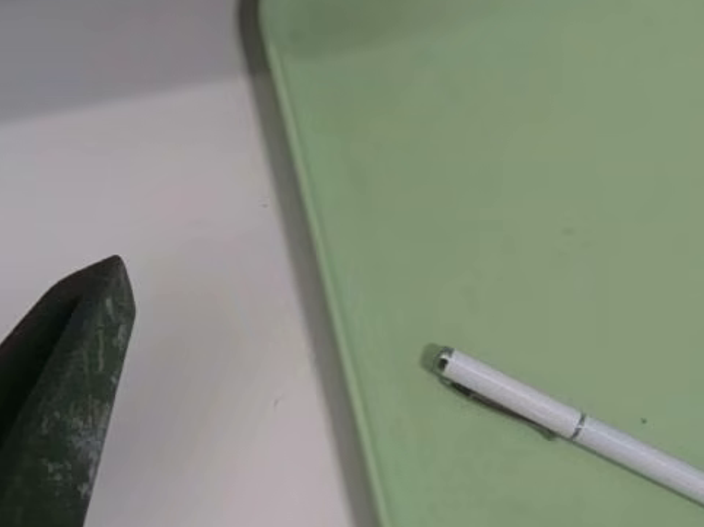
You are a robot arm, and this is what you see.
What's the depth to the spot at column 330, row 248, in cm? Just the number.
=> 29.2
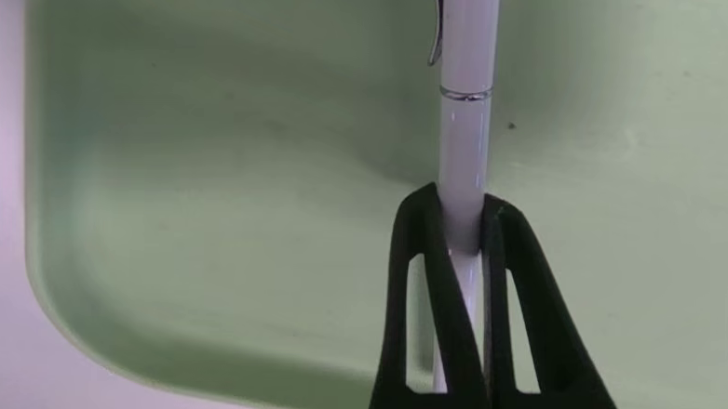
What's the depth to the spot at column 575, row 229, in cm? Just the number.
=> 13.4
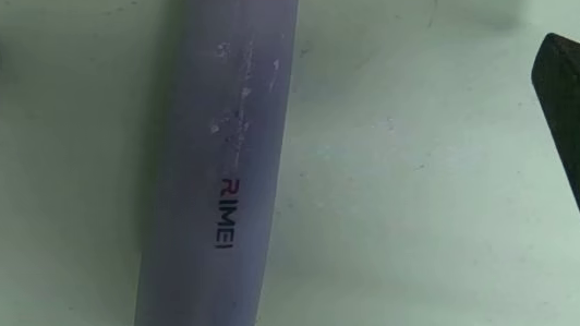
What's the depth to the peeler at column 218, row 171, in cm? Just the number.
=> 11.0
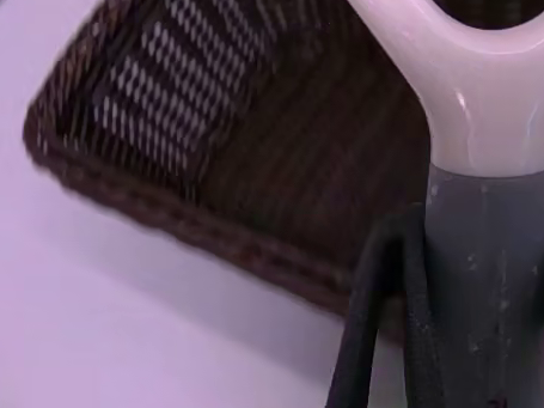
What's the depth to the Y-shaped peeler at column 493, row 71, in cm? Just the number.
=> 10.0
